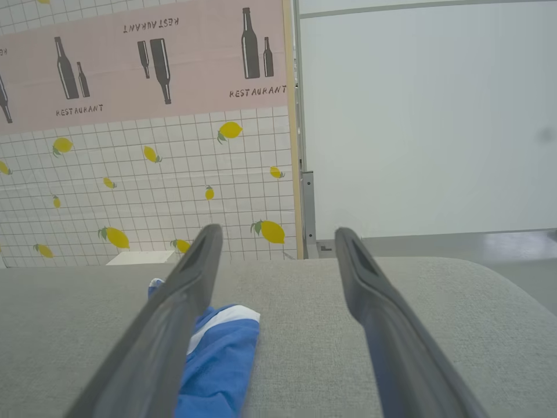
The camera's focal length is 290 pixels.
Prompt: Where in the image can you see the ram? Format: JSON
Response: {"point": null}

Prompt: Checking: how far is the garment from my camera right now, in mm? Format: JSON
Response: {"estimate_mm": 247}

